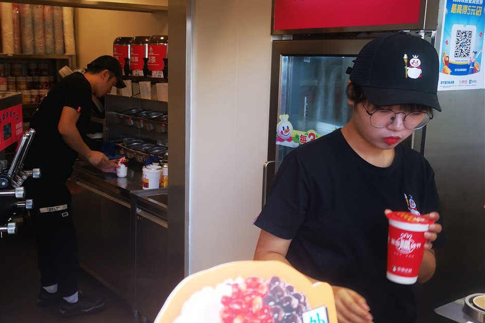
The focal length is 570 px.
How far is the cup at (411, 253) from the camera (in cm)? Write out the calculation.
Edges: (408, 212), (407, 285)
Physical size: about 14.6 cm
Size in the image = sqrt((408 - 407)^2 + (285 - 212)^2) = 73 px
Depth = focal length * physical size / size in the image = 570 * 14.6 / 73 = 114.0 cm
